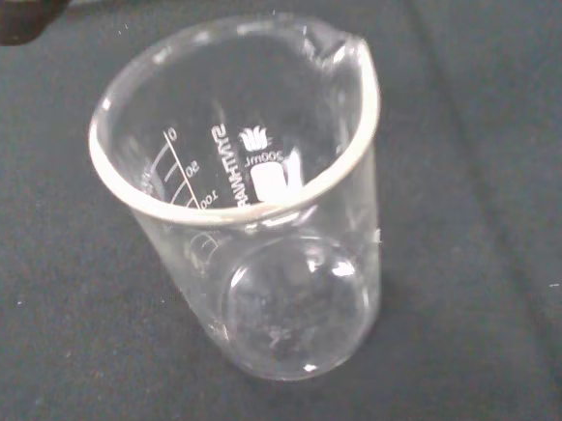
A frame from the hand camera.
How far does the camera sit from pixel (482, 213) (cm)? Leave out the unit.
22.3
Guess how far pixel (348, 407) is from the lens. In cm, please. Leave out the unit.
18.5
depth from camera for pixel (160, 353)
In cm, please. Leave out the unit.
20.5
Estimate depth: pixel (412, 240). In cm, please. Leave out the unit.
22.0
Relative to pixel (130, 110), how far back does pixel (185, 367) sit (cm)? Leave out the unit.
5.4
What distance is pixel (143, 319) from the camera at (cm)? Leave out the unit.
21.5
